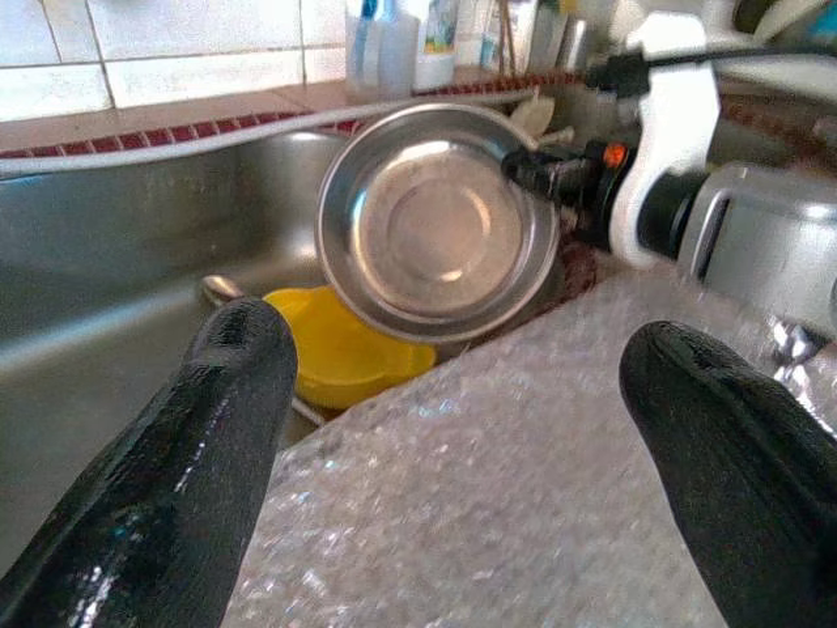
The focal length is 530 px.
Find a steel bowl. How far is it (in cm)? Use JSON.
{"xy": [437, 249], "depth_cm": 37.5}
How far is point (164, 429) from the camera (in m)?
0.063
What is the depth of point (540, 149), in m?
0.312
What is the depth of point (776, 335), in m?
0.260
